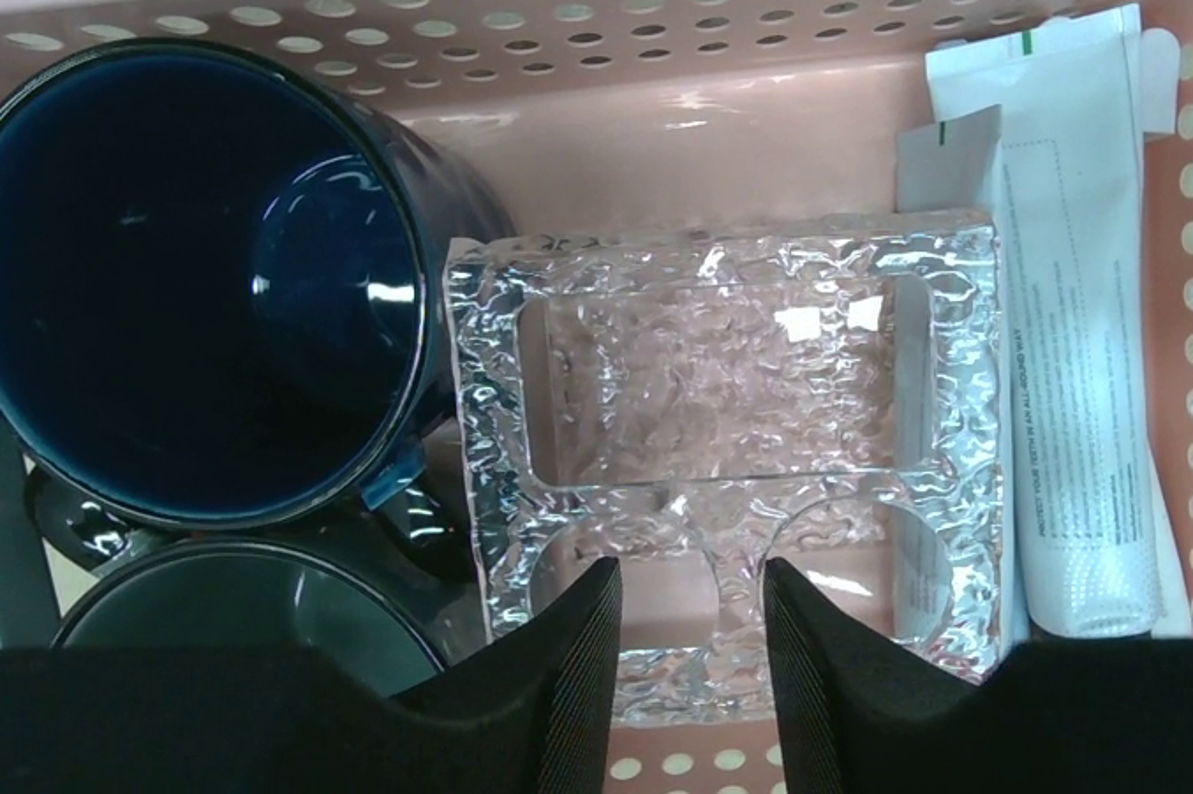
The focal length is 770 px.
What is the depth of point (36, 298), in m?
0.146
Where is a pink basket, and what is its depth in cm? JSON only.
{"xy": [666, 88], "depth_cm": 21.2}
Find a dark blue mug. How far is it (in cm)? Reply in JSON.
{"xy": [205, 217], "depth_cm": 18.6}
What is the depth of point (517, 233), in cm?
21.9
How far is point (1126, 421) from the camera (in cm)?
18.5
